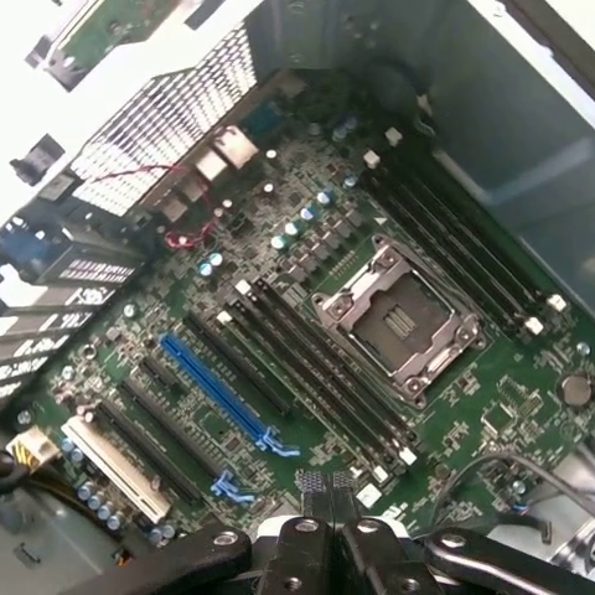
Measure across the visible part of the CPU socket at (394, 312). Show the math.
Physical size ≈ 8.5 cm
Edge pixels: (354, 276), (450, 362)
Apparent size = √((450 − 354)² + (362 − 276)²) = 129 px
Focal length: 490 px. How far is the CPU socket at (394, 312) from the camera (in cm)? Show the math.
Distance from the camera = focal length × physical size / apparent size = 490 × 8.5 / 129 = 32.3 cm
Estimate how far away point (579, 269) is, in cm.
28.9
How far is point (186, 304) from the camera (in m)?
0.326
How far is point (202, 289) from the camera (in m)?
0.326
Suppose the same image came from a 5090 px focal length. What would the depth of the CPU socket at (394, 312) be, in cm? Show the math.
Distance from the camera = focal length × physical size / apparent size = 5090 × 8.5 / 129 = 335.4 cm
